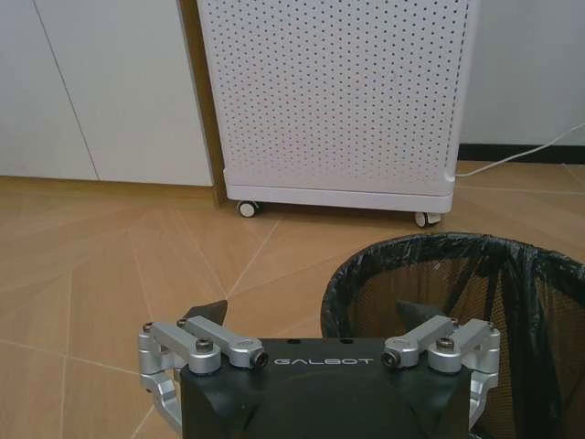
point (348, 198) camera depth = 0.87 metres
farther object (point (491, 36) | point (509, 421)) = point (491, 36)
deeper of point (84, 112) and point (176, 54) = point (84, 112)
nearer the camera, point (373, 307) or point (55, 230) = point (373, 307)
